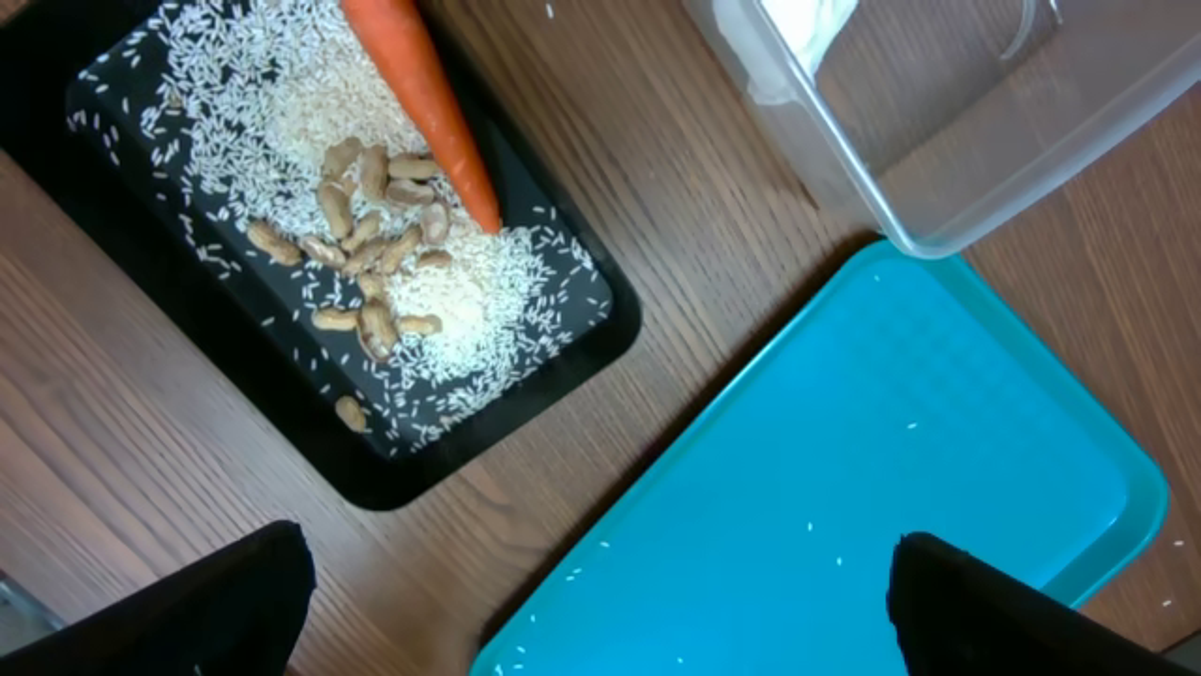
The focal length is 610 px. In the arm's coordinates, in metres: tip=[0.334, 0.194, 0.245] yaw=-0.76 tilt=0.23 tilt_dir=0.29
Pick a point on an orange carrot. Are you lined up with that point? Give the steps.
Orange carrot: at (423, 104)
Going straight down, the gripper lands at: (549, 282)
Error right in the image ~ -0.059 m
Error up in the image ~ 0.089 m
Image right, in the arm's axes = (cos(yaw), sin(yaw)) = (cos(-0.76), sin(-0.76)) = (0.725, -0.689)
Image up, in the arm's axes = (-sin(yaw), cos(yaw)) = (0.689, 0.725)
Move = error right * image right + error up * image up = -0.059 * (0.725, -0.689) + 0.089 * (0.689, 0.725) = (0.019, 0.105) m
New position = tip + move = (0.334, 0.194) + (0.019, 0.105) = (0.353, 0.299) m
Length of the move = sqrt(0.019**2 + 0.105**2) = 0.107 m
Lined up (within 0.02 m)? 0.107 >= 0.02, so no
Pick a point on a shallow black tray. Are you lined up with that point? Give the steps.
Shallow black tray: at (423, 477)
Going straight down, the gripper lands at: (549, 282)
Error right in the image ~ -0.074 m
Error up in the image ~ -0.113 m
Image right, in the arm's axes = (cos(yaw), sin(yaw)) = (cos(-0.76), sin(-0.76)) = (0.725, -0.689)
Image up, in the arm's axes = (-sin(yaw), cos(yaw)) = (0.689, 0.725)
Move = error right * image right + error up * image up = -0.074 * (0.725, -0.689) + (-0.113) * (0.689, 0.725) = (-0.132, -0.031) m
New position = tip + move = (0.334, 0.194) + (-0.132, -0.031) = (0.202, 0.163) m
Length of the move = sqrt((-0.132)**2 + (-0.031)**2) = 0.136 m
Lined up (within 0.02 m)? 0.136 >= 0.02, so no
